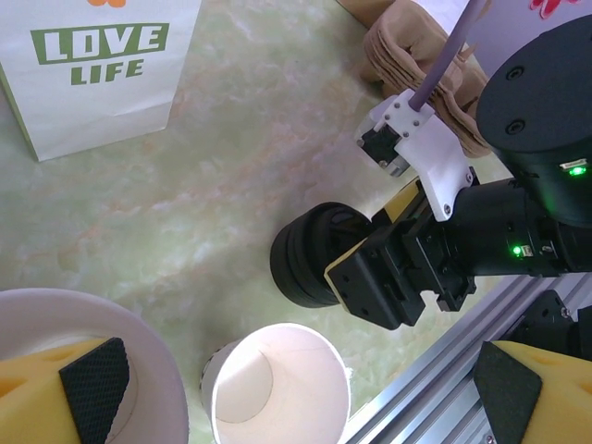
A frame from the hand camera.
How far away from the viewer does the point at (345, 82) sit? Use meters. 0.462 meters
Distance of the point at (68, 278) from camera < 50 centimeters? yes
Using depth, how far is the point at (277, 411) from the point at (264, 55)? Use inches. 14.6 inches
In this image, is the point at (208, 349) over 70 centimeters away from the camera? no
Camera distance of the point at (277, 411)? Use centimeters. 30.3 centimeters
